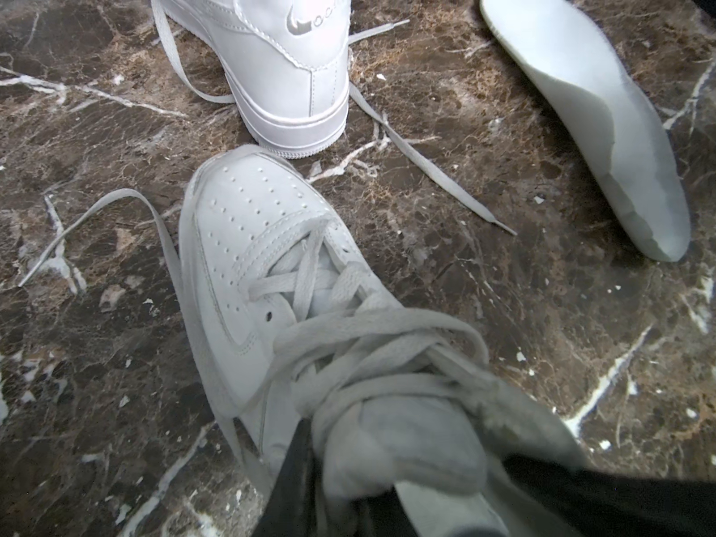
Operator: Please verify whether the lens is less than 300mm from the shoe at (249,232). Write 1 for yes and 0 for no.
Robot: 1
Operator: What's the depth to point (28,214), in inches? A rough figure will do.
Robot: 7in
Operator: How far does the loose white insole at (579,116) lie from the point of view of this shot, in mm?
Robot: 241mm
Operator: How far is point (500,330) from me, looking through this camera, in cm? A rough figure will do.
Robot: 21cm
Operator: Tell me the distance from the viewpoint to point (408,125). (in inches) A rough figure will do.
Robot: 10in
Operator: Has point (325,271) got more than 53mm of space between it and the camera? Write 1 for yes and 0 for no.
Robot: 1
